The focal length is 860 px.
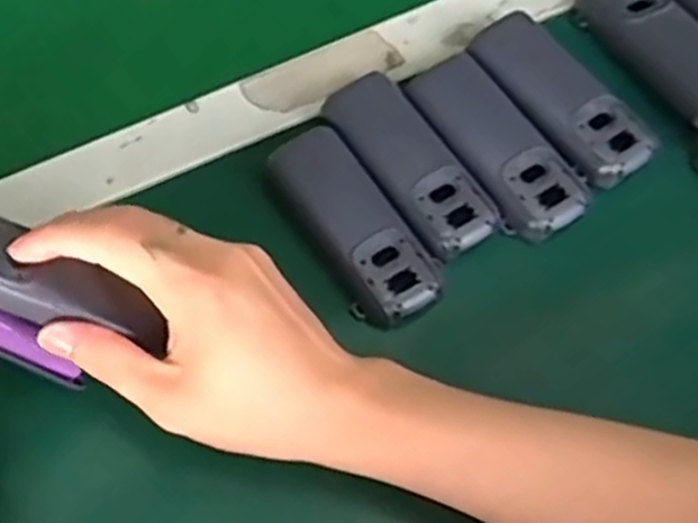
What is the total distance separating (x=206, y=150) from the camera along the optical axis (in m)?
0.47

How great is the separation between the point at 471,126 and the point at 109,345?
0.740 ft

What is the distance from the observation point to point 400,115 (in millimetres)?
464

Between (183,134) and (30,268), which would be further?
(183,134)

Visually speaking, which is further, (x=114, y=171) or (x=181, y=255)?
(x=114, y=171)

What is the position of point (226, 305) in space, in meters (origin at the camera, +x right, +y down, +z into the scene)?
(-0.048, 0.017, 0.331)

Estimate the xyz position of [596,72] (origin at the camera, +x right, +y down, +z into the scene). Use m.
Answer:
(0.124, -0.098, 0.497)

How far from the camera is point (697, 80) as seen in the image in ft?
1.62

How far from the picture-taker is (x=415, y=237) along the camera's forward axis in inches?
17.16

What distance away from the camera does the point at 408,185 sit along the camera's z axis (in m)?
0.45

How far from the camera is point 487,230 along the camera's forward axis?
44.7cm

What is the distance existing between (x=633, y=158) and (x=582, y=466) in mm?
185

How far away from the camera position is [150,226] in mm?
349

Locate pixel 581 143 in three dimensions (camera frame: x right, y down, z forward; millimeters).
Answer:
(112, -58, 471)

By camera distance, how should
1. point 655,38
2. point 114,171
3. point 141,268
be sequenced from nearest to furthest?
1. point 141,268
2. point 114,171
3. point 655,38

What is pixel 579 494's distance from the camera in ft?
1.15

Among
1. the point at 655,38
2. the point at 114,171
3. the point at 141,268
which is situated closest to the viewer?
the point at 141,268

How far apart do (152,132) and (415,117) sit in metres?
0.14

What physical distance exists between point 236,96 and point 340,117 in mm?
62

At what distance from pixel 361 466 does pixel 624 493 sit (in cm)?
9.6

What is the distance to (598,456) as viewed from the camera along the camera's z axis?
353mm

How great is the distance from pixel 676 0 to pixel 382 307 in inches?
9.58
